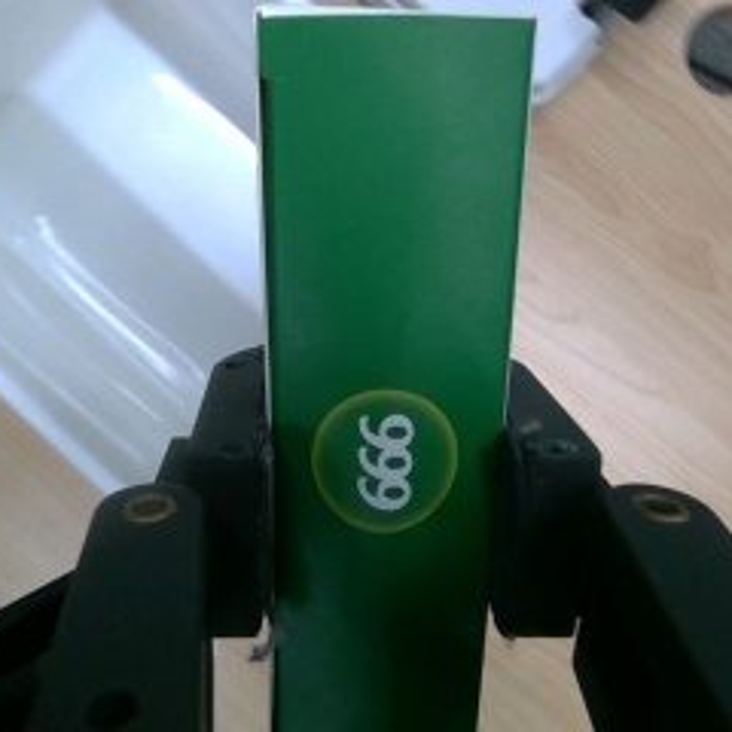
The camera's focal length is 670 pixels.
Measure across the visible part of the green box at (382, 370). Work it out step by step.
Real span ≈ 2.9 cm
Endpoints: (269, 370), (504, 370)
Span in pixels = 504 − 269 = 235 px
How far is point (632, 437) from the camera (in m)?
0.369
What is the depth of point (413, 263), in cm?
7.9
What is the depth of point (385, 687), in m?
0.093
